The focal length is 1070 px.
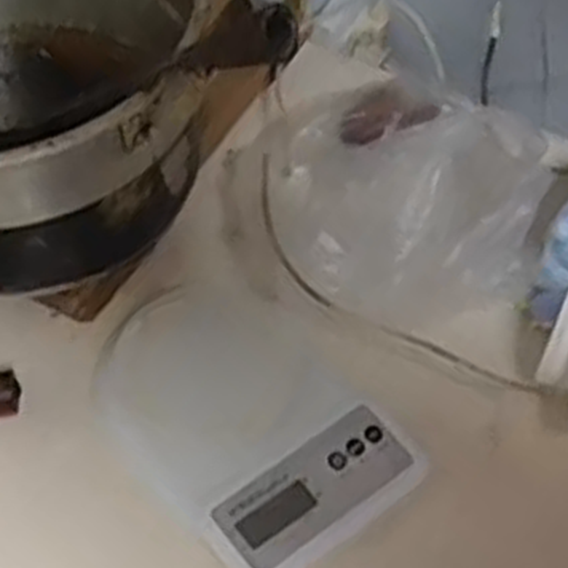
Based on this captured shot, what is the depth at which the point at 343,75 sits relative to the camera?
3.031ft

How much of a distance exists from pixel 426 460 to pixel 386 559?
7.0cm

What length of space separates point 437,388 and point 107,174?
0.250 meters

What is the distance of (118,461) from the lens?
635mm

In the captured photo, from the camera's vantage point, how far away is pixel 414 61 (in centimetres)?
102.6

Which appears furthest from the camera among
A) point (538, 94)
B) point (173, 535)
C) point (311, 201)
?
point (538, 94)

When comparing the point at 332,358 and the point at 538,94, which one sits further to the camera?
the point at 538,94

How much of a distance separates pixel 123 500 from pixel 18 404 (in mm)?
102

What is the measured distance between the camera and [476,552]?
0.649 m

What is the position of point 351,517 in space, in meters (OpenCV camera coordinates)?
(0.041, 0.141, 0.643)

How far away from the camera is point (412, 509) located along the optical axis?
653mm

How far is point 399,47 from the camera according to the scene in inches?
40.79

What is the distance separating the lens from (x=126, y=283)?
780 millimetres

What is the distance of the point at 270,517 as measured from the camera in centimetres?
63.1

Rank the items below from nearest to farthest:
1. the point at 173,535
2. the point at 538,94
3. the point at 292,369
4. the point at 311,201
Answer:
the point at 173,535
the point at 292,369
the point at 311,201
the point at 538,94

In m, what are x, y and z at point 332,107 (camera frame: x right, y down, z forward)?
(0.037, -0.135, 0.838)

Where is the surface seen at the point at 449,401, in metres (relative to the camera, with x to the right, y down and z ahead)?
(0.106, 0.076, 0.695)

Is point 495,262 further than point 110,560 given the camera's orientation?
Yes

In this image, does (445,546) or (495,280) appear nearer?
(445,546)

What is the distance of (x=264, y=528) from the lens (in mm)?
627

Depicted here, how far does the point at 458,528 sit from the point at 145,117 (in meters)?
0.311

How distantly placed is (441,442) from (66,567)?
0.804 feet
